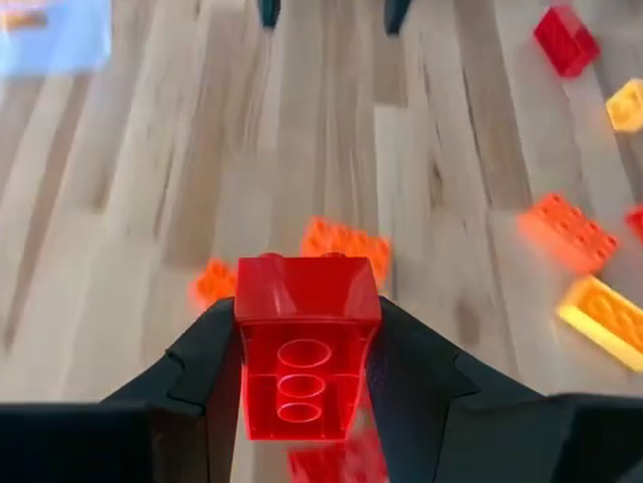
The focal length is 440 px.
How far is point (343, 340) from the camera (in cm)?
9.5
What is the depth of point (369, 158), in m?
0.380
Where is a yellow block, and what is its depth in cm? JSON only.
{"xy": [595, 309], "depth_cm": 30.6}
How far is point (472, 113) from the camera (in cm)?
40.3
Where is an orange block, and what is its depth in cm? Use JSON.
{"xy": [556, 226], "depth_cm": 33.4}
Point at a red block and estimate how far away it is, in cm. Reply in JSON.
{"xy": [306, 306], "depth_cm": 9.2}
